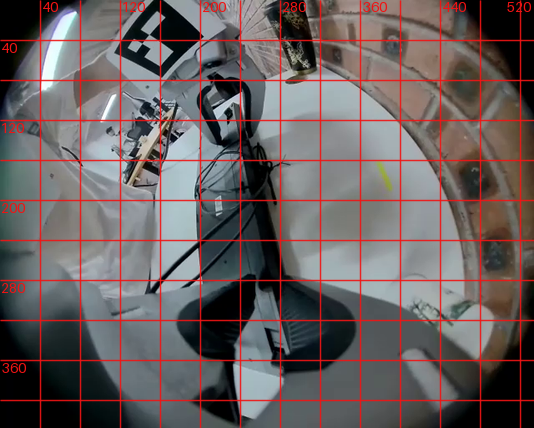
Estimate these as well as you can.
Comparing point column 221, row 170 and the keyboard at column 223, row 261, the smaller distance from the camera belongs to the keyboard at column 223, row 261.
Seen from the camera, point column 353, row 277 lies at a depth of 10.6cm.
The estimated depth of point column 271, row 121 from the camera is 20.6cm.
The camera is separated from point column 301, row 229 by 14.0cm.
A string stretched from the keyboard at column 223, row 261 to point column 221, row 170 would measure 12.2cm.
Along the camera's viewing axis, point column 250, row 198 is 13.8cm out.
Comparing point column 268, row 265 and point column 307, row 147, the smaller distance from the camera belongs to point column 268, row 265.
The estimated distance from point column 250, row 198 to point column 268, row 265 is 7.4cm.
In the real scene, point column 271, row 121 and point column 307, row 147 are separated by 10.1cm, point to point.
